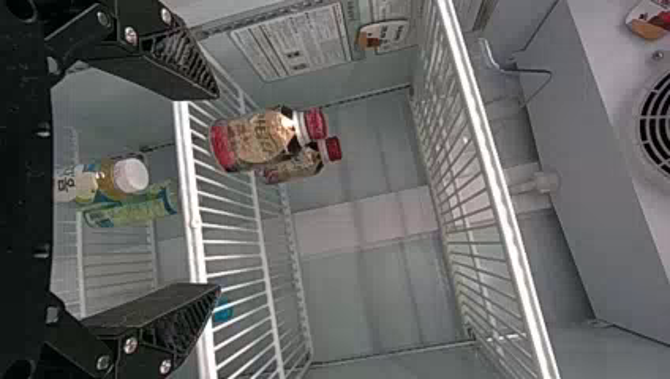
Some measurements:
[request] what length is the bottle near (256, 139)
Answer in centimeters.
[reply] 13.2 cm.
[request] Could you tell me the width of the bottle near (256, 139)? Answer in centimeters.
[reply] 6.0 cm.
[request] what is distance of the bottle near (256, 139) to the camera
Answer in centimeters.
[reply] 37.9 cm.
